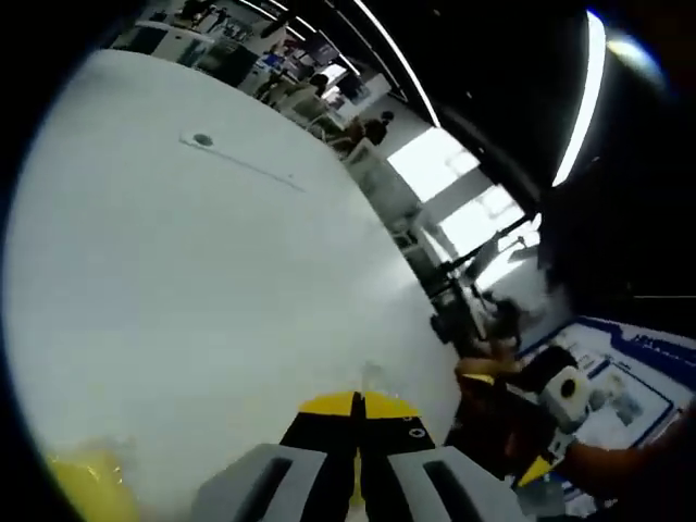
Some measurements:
Query: How far is the spot at (190,380) from me, looking through this camera?
Result: Around 12.0 cm
Query: Looking at this photo, is the spot at (427,146) farther from the camera than the spot at (294,102)? Yes or no?
Result: Yes
Query: Give the depth of the spot at (211,353) relative to the camera.
Result: Around 14.5 cm
Query: What's the camera's distance to the spot at (326,459)?
Result: Around 5.5 cm
Query: Compute the depth of the spot at (469,463) in camera coordinates.
Result: Around 4.5 cm
Query: What distance separates the spot at (252,368) from the camera?
Result: Around 16.8 cm
